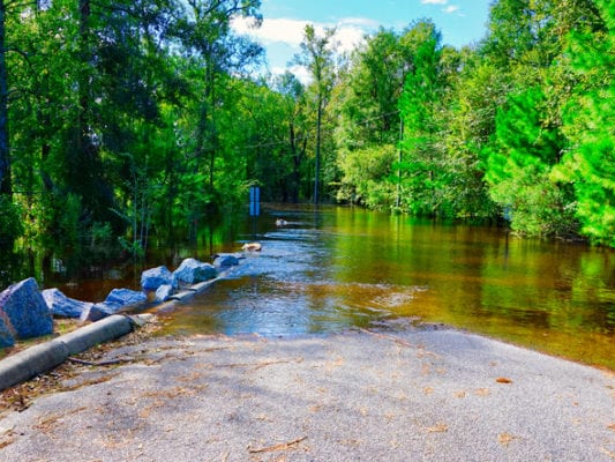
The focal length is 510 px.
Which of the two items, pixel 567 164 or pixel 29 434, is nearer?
pixel 29 434

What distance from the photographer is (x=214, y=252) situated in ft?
52.4

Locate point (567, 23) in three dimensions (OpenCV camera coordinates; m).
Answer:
(9.13, -7.29, 18.04)

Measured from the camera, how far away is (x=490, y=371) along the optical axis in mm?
5070

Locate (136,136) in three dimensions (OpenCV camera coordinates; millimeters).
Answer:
(-5175, -2849, 15347)

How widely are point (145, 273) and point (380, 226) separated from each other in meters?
16.6

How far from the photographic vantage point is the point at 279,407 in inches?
155

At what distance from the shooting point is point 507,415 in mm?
3927

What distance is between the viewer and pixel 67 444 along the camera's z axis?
129 inches

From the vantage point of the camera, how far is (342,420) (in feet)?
12.2

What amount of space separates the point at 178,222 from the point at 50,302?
16668mm

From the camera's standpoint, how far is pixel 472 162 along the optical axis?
27368 mm

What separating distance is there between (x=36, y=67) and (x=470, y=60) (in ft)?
107

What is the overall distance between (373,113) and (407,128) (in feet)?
24.6

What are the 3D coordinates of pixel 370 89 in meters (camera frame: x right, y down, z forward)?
(5.56, -12.39, 44.71)

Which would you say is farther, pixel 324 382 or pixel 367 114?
pixel 367 114

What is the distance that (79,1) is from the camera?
1483 centimetres

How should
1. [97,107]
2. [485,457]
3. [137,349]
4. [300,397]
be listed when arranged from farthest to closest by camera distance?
[97,107]
[137,349]
[300,397]
[485,457]

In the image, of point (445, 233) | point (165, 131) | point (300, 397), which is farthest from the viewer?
point (445, 233)

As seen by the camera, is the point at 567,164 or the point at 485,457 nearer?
the point at 485,457

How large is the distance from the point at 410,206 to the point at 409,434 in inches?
1274

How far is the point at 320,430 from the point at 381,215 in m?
32.5

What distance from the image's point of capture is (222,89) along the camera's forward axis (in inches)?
1159
